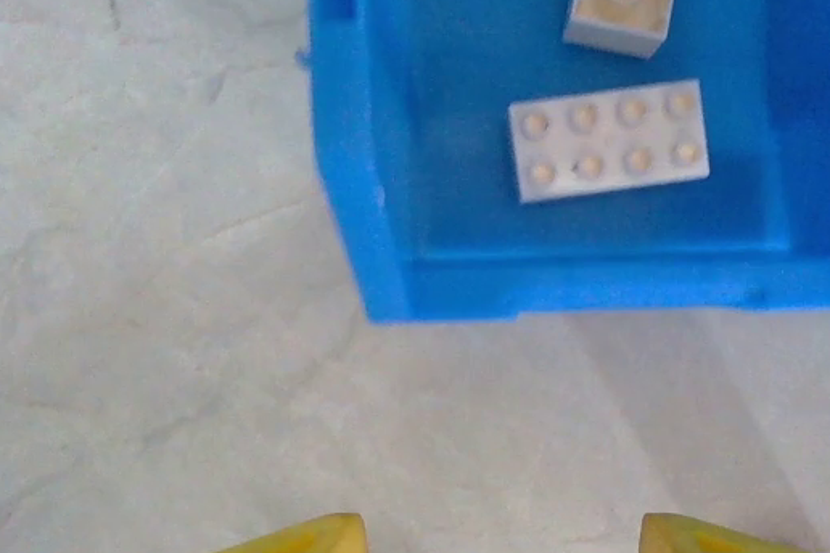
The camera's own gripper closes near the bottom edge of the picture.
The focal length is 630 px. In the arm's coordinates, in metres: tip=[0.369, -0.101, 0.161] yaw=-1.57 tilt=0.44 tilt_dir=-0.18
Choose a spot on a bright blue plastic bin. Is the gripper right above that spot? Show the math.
Bright blue plastic bin: at (554, 283)
Where the gripper would land: (469, 395)
Gap right in the image ≈ 0.022 m
Gap up in the image ≈ 0.040 m
Image right, in the arm's axes = (cos(yaw), sin(yaw)) = (cos(-1.57), sin(-1.57)) = (0.001, -1.000)
Image up, in the arm's axes = (-sin(yaw), cos(yaw)) = (1.000, 0.001)
Move = gap right · image right + gap up · image up = 0.022 · (0.001, -1.000) + 0.040 · (1.000, 0.001) = (0.040, -0.022) m
Target = tip + move = (0.369, -0.101) + (0.040, -0.022) = (0.409, -0.123) m
Distance to move = √(0.040² + (-0.022)²) = 0.046 m
Lined up (within 0.02 m)? 0.046 ≥ 0.02, so no
